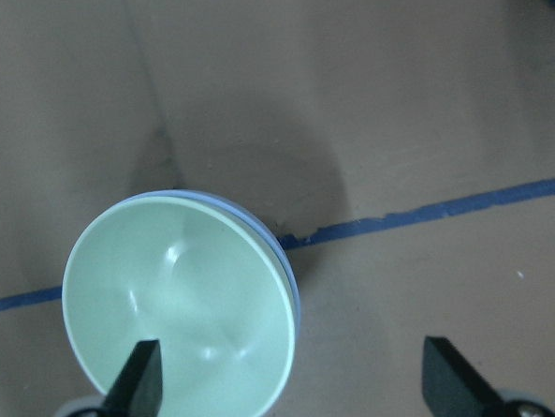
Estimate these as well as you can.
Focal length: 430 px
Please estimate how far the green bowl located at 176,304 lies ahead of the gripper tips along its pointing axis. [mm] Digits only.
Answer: 129
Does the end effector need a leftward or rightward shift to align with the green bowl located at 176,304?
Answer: left
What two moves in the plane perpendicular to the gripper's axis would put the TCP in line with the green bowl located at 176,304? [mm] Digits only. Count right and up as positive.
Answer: -67, -28
